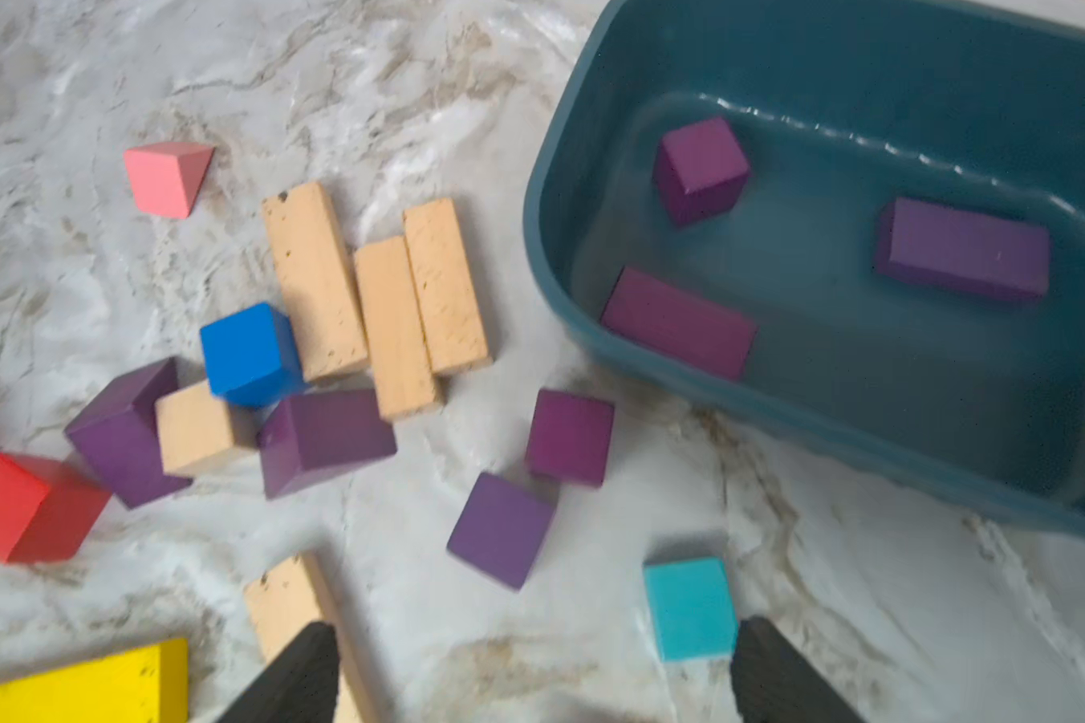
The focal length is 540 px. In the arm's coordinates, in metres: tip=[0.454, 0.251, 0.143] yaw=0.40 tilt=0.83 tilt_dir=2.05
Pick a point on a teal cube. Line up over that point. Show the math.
Teal cube: at (689, 610)
Where the gripper would land: (566, 602)
Error right in the picture ≈ 0.044 m
Error up in the picture ≈ -0.001 m
Picture right, in the arm's axes = (cos(yaw), sin(yaw)) = (cos(0.40), sin(0.40)) = (0.921, 0.389)
Picture up, in the arm's axes = (-sin(yaw), cos(yaw)) = (-0.389, 0.921)
Move = error right × picture right + error up × picture up = 0.044 × (0.921, 0.389) + (-0.001) × (-0.389, 0.921) = (0.041, 0.016) m
New position = tip + move = (0.454, 0.251) + (0.041, 0.016) = (0.495, 0.267) m
Length of the move = √(0.041² + 0.016²) = 0.044 m
Already lined up (within 0.02 m)? 0.044 ≥ 0.02, so no
